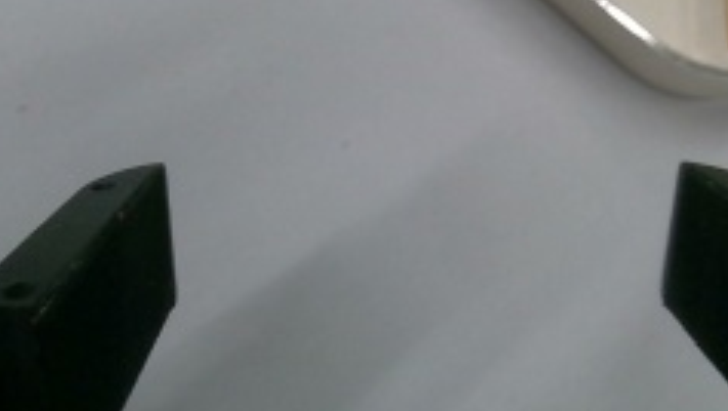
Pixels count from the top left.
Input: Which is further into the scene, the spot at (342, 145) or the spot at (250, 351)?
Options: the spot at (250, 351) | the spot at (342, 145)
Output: the spot at (342, 145)
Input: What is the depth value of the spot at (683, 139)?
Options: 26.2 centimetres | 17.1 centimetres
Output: 17.1 centimetres
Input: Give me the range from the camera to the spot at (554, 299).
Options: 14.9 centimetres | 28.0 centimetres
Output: 14.9 centimetres
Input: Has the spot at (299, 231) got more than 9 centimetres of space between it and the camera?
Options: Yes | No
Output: Yes
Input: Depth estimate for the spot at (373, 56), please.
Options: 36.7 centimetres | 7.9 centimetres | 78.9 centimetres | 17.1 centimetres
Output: 17.1 centimetres
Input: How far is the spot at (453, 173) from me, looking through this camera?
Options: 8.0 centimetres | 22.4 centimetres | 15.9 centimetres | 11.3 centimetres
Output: 15.9 centimetres
